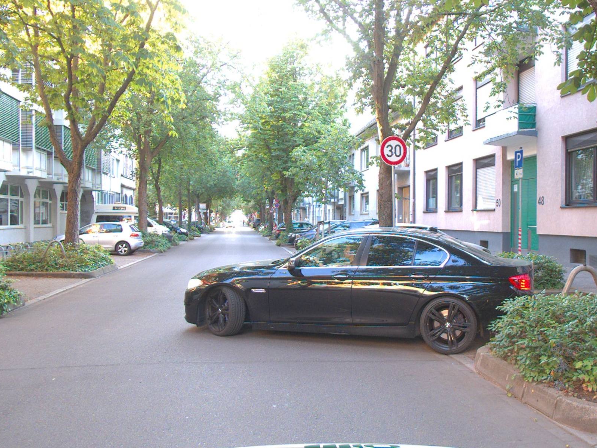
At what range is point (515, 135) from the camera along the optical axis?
1854 cm

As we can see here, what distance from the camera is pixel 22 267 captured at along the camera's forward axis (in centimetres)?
1708

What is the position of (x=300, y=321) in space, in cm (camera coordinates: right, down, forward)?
(2, 119, 776)

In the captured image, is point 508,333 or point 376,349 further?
point 376,349

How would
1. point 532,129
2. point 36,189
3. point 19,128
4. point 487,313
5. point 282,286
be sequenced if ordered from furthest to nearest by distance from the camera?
1. point 36,189
2. point 19,128
3. point 532,129
4. point 282,286
5. point 487,313

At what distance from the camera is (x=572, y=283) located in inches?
247

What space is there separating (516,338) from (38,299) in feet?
32.8

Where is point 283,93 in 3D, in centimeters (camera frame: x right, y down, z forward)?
(-85, -733, 3560)

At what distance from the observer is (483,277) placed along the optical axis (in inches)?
279

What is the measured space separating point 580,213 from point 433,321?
10.6 metres

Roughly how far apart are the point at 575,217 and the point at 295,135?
70.3 feet

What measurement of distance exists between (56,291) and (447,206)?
17.8 metres

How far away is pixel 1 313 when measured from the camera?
10.2 metres

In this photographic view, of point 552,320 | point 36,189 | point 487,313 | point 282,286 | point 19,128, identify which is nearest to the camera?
point 552,320

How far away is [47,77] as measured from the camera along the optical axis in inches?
711

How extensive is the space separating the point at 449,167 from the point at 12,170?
18.7m

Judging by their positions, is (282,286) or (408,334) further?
(282,286)

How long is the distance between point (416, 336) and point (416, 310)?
0.30 m

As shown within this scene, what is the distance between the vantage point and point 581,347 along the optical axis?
5.17 metres

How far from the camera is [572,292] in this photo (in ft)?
20.6

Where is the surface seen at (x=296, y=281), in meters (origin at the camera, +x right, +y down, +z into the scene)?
(-0.03, 0.71, 7.74)

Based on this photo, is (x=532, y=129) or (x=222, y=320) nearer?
(x=222, y=320)

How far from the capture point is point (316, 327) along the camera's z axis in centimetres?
771
